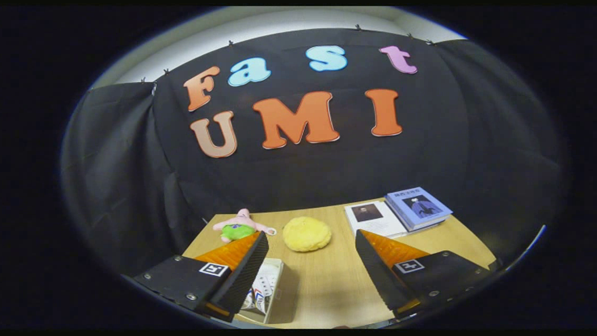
Question: depth from camera for the yellow round cushion seen at (306, 234)
A) 1.65 metres B) 0.90 metres C) 0.49 metres
Answer: C

Question: Which of the wooden table seen at (332, 288) and the spot at pixel (197, 173) is the camera farther from?
A) the spot at pixel (197, 173) B) the wooden table seen at (332, 288)
Answer: A

Question: So how far away from us is the spot at pixel (445, 244) in this picture?
A) 0.24 metres B) 0.36 metres
Answer: B

Question: Determine the distance from the wooden table seen at (332, 288) to the yellow round cushion seen at (306, 234).
A) 0.06 metres B) 0.11 metres C) 0.41 metres D) 0.21 metres
Answer: D

Question: Does the spot at pixel (169, 131) appear deeper in the image than the spot at pixel (291, 298)?
A) No B) Yes
Answer: B

